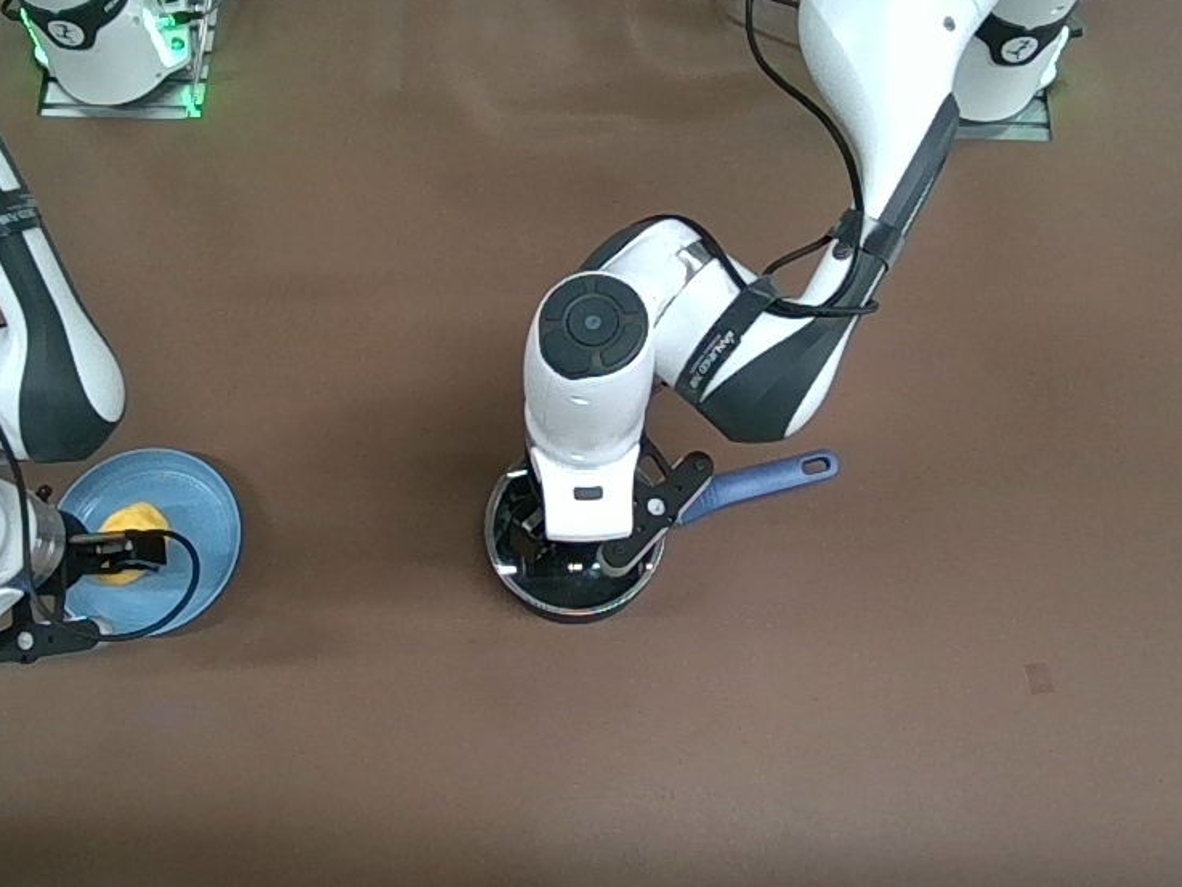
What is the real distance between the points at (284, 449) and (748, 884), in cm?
64.0
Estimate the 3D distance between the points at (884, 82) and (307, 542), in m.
0.71
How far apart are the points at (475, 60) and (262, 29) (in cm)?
27.1
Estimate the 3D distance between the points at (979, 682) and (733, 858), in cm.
30.3
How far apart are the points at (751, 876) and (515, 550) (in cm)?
38.6
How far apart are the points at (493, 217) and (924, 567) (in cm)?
61.3
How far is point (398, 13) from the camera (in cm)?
128.8
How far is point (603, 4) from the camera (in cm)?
128.0
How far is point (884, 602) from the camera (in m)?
1.06
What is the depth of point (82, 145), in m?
1.24
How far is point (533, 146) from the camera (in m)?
1.23
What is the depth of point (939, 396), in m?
1.14
